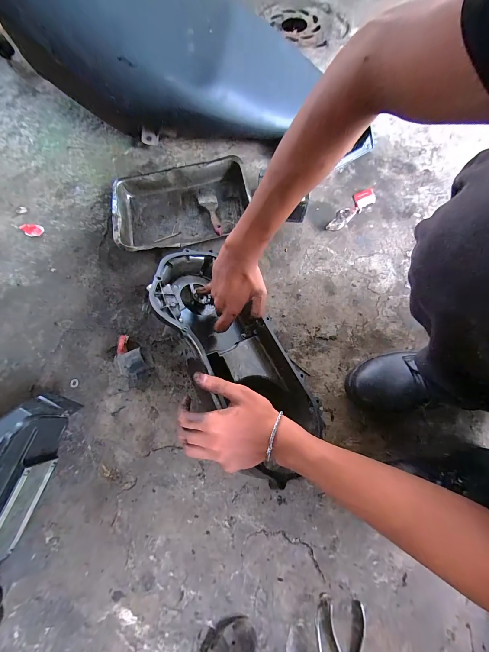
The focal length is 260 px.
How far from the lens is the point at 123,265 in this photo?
54.5 cm

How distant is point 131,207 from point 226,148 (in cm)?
28.9

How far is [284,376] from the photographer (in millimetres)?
471

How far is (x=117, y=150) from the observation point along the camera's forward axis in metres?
0.657

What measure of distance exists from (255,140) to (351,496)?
0.745 m

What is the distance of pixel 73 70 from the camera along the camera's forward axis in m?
0.521

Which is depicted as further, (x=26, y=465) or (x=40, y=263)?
(x=40, y=263)

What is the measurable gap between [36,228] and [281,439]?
27.47 inches

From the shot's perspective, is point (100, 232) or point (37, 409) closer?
point (37, 409)

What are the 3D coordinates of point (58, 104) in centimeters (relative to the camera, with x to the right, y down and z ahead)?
(-51.7, -61.6, 71.0)

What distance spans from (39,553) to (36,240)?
61.3 cm

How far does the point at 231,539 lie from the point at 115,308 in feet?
1.588

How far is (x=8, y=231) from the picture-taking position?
593mm

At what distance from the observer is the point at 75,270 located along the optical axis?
570mm

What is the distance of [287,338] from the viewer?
0.528 m

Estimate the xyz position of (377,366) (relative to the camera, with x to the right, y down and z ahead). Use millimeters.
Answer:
(246, 74, 473)

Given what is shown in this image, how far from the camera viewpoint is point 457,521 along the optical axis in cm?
22.6

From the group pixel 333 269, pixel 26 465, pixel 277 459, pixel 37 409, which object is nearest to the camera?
pixel 277 459

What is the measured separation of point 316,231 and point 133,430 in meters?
0.572

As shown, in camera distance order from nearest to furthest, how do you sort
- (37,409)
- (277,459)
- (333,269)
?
(277,459) → (37,409) → (333,269)

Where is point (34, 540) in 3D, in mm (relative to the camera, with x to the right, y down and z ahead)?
(-353, 360, 430)

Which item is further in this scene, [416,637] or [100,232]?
[100,232]

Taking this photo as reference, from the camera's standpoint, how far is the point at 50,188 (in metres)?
0.629
